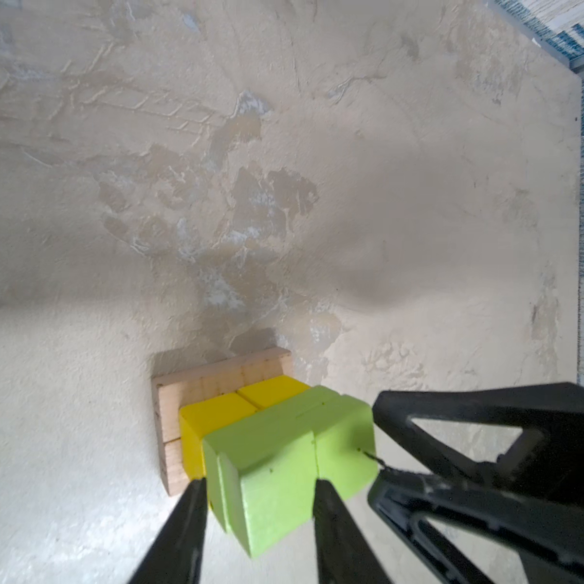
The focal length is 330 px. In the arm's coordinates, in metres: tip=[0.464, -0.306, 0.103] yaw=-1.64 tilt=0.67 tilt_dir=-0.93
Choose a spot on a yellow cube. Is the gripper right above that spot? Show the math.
Yellow cube: pixel (216, 412)
Spot straight below the gripper: (236, 448)
Offset right in the picture ≈ 0.010 m (measured in the arm's xy plane; from this camera angle, the point appears left of the landing spot)
Offset up in the picture ≈ -0.006 m (measured in the arm's xy plane; from this camera angle, the point appears above the landing spot)
Picture right, in the arm's axes = (cos(yaw), sin(yaw)) = (cos(-1.64), sin(-1.64)) = (-0.069, -0.998)
Picture up, in the arm's axes = (-sin(yaw), cos(yaw)) = (0.998, -0.069)
Move = offset right × picture right + offset up × picture up = 0.010 × (-0.069, -0.998) + (-0.006) × (0.998, -0.069) = (-0.007, -0.010) m
New position = tip + move = (0.464, -0.306) + (-0.007, -0.010) = (0.457, -0.316) m
Length of the move = √((-0.007)² + (-0.010)²) = 0.012 m
Lined up (within 0.02 m)? 0.012 < 0.02, so yes
